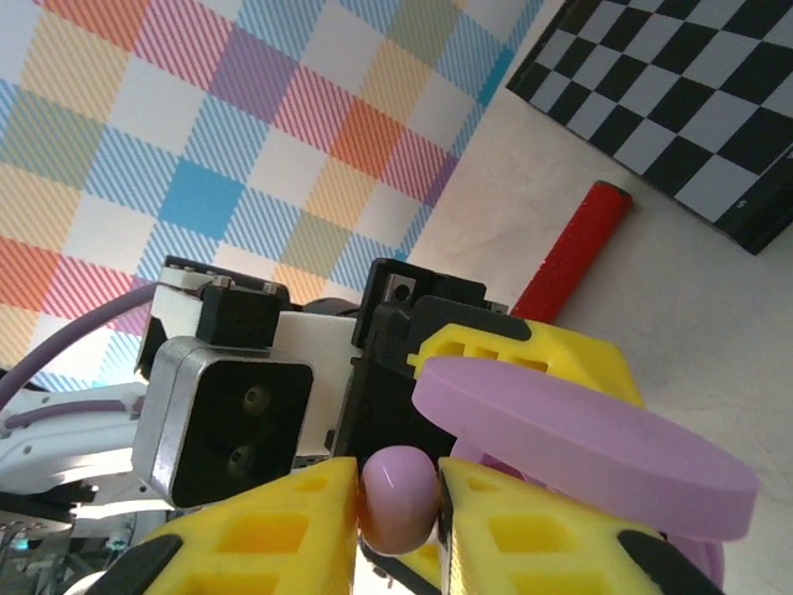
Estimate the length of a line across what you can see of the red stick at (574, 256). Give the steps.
True size ≈ 4.0 cm
Edges: (554, 243), (590, 267)
Apparent size = √((590 − 554)² + (267 − 243)²) = 43 px
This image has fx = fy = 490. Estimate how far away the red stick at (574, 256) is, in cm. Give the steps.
Distance = focal length × true size / apparent size = 490 × 4.0 / 43 = 45.6 cm
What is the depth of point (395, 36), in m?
0.660
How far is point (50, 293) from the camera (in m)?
0.623
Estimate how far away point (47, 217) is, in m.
0.588
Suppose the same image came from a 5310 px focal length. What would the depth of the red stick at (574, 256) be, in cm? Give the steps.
Distance = focal length × true size / apparent size = 5310 × 4.0 / 43 = 494.0 cm
